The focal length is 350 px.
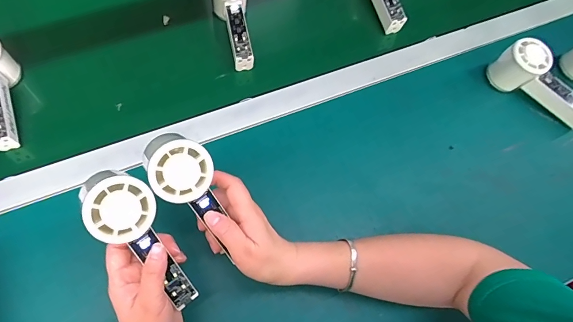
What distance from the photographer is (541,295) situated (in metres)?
0.317

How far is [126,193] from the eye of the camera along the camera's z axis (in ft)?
0.944

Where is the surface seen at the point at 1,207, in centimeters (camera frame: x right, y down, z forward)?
(-34.8, 5.6, 40.2)

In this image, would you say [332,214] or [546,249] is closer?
[332,214]

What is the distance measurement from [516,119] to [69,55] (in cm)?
71.0

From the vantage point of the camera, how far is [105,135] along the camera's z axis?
22.53 inches

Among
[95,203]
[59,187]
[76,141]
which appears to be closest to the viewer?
[95,203]

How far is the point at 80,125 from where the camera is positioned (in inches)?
21.76

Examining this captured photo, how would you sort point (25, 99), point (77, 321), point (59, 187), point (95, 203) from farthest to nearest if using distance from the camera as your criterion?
point (25, 99), point (59, 187), point (77, 321), point (95, 203)

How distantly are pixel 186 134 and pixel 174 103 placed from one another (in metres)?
0.151

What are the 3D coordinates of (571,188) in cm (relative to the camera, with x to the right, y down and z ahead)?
(46.5, 4.6, 61.4)

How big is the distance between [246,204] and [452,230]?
59.6 cm

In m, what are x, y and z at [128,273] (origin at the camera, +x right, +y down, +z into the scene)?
(-0.150, 0.107, 0.318)

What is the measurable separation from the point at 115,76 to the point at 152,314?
41.9 cm

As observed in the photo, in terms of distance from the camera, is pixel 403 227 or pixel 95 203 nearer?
pixel 95 203

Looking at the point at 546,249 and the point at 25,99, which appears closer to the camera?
the point at 25,99

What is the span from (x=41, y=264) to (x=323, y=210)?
0.344 meters

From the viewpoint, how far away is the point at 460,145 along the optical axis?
26.42 inches

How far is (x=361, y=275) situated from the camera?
0.374 m

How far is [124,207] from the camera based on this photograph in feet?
0.938

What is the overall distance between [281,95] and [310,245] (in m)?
0.239

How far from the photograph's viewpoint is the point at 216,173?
1.159ft

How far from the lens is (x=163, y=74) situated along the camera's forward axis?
58.2cm
